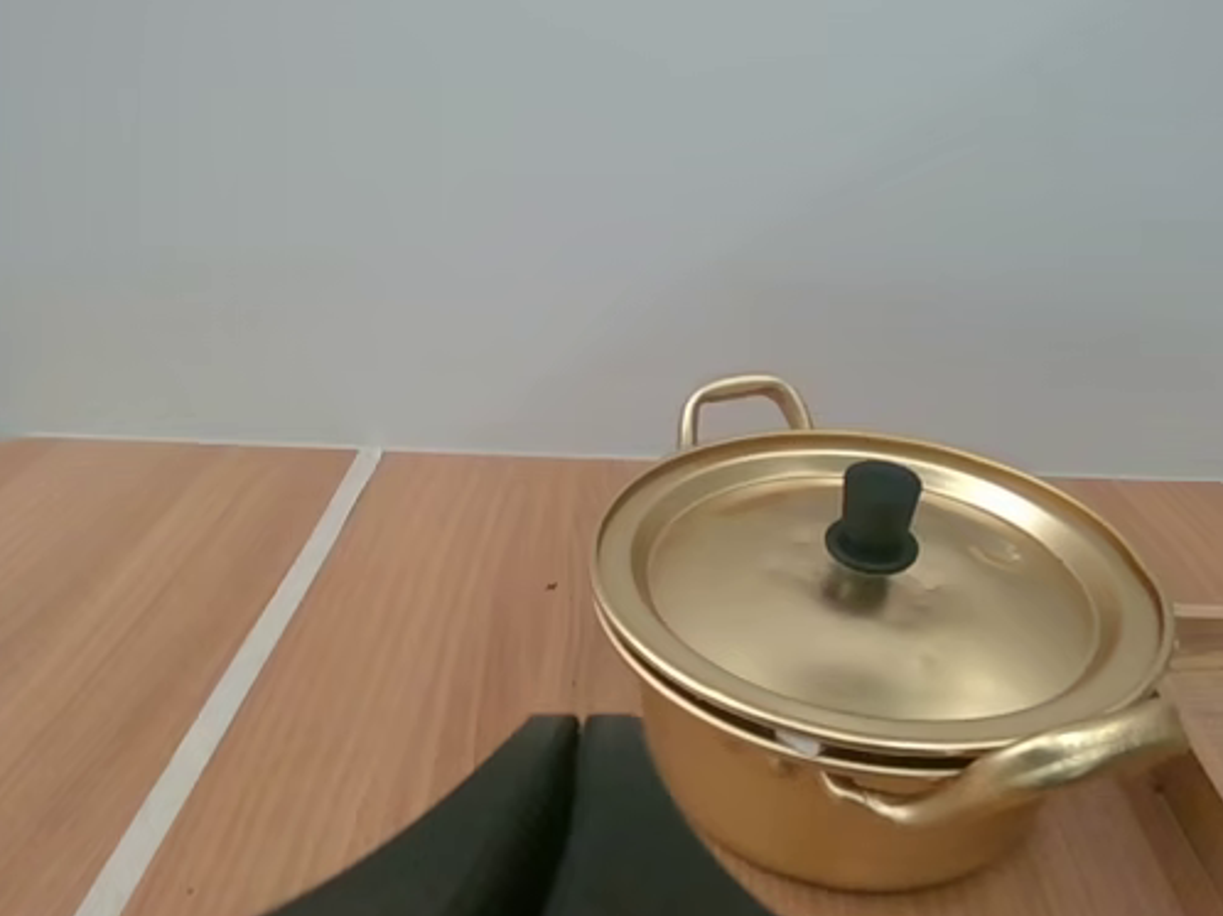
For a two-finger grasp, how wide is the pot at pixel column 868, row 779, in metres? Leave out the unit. 0.155
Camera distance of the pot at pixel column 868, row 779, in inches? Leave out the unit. 8.8
